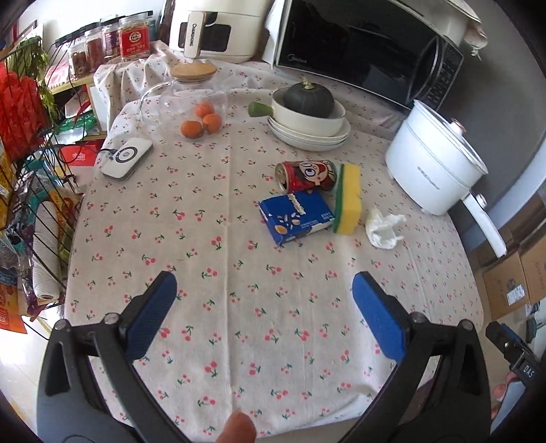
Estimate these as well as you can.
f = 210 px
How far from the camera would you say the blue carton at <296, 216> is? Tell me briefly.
About 0.27 m.
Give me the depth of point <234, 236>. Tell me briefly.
Approximately 0.26 m.
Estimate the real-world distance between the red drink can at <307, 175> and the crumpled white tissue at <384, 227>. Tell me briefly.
That's roughly 0.13 m.
